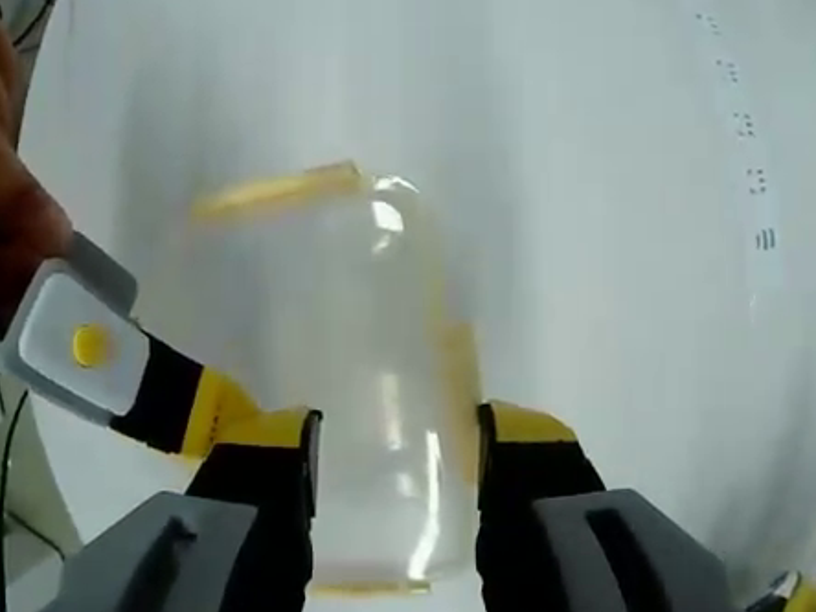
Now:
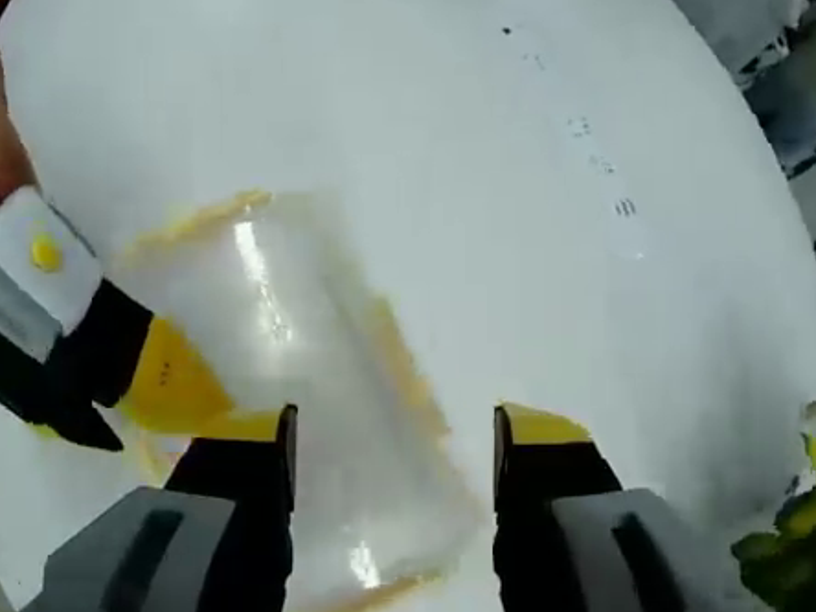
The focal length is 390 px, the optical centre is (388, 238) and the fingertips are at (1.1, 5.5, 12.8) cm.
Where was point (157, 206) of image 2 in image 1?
[238, 165]
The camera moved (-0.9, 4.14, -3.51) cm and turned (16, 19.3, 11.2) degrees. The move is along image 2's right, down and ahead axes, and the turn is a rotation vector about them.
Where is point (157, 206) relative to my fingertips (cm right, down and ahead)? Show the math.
In image 1: (238, 165)
Lens distortion: too large to triangulate
Depth by eye ≈ 21.0 cm
Right of the camera ≈ -14.3 cm
Down from the camera ≈ -1.9 cm
From the fingertips = (right, down, depth) - fingertips = (-14.3, -1.9, 21.0) - (1.1, 5.5, 12.8) = (-15.4, -7.4, 8.2) cm
If I closed now, would that point be between the fingertips? no
